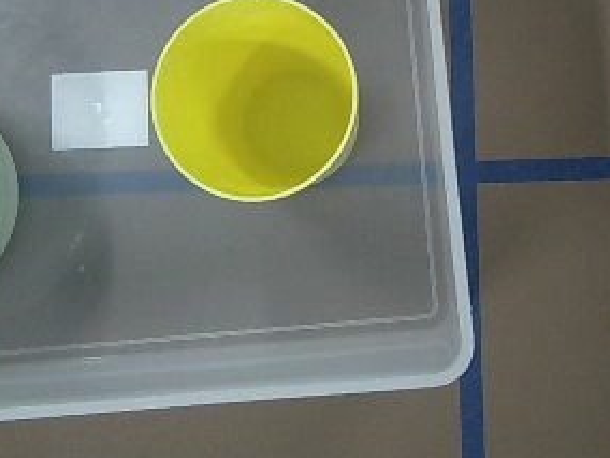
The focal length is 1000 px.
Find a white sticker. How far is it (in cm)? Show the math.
Pixel: (99, 110)
Edge pixels: (98, 74), (101, 147)
Apparent span = sqrt((101 - 98)^2 + (147 - 74)^2) = 73 px
Real span: about 3.3 cm
Depth = focal length * real span / apparent span = 1000 * 3.3 / 73 = 45.2 cm
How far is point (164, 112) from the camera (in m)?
0.378
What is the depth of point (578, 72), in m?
0.443
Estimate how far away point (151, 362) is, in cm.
42.0
